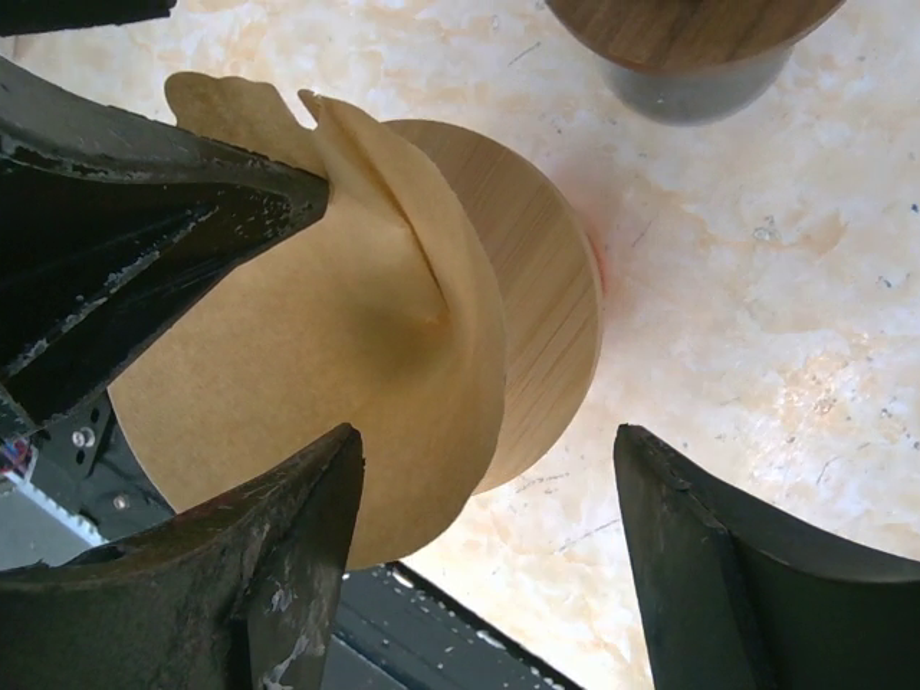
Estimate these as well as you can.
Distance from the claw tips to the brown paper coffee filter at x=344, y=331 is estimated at 5.6 centimeters.
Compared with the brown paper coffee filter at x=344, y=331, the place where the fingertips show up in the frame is lower.
